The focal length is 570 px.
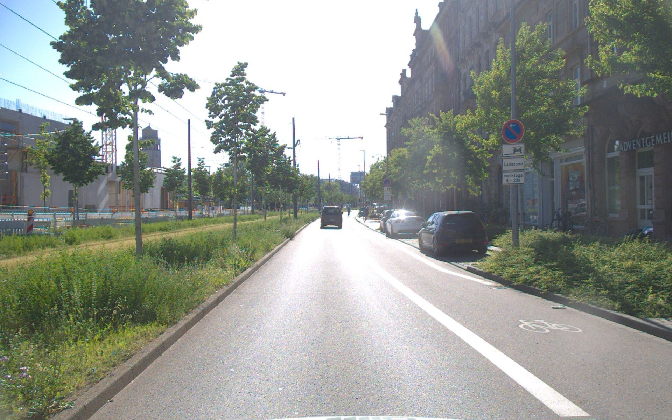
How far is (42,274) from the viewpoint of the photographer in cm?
766

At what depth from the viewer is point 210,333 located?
23.0 ft

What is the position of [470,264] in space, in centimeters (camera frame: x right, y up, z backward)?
(345, -147, -1513)

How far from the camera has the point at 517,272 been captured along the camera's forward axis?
12052 millimetres

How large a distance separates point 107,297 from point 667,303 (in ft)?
25.4

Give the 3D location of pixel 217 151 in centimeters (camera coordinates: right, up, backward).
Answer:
(-421, 180, -1917)

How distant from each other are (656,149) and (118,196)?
234ft

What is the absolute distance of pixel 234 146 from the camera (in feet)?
66.0

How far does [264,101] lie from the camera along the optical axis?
19.2 metres

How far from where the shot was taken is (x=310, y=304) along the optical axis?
923 centimetres

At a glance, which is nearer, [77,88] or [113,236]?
[77,88]

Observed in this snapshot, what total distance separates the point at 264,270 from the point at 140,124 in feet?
18.4

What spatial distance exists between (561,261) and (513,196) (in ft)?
83.7

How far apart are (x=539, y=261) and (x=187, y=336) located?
7894 mm

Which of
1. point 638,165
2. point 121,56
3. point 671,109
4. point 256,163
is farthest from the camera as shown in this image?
point 256,163

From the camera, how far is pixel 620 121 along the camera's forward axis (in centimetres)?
2133

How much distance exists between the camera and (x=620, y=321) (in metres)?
8.05

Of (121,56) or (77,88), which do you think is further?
(77,88)

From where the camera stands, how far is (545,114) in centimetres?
1843

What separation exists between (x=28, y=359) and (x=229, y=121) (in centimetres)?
1568

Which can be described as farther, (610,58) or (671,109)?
(671,109)

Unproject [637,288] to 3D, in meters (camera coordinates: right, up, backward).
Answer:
(4.56, -1.19, -8.69)

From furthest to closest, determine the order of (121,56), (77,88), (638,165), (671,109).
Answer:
(638,165) → (671,109) → (77,88) → (121,56)
